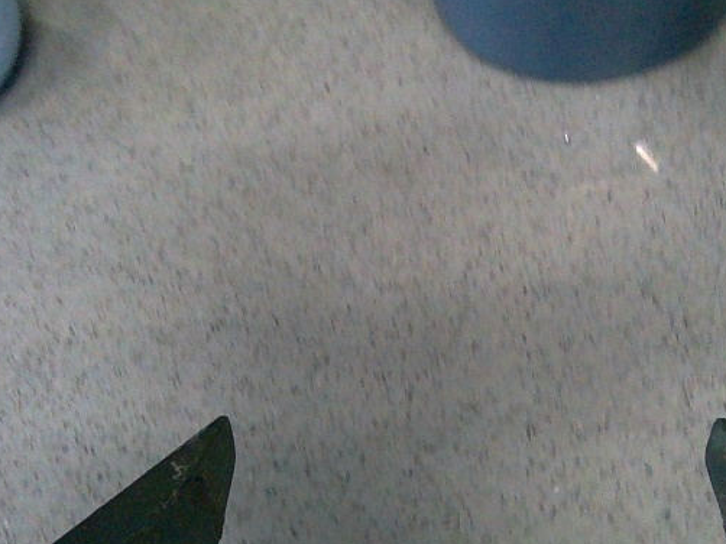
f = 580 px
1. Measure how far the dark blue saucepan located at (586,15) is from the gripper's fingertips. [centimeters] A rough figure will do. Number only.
20
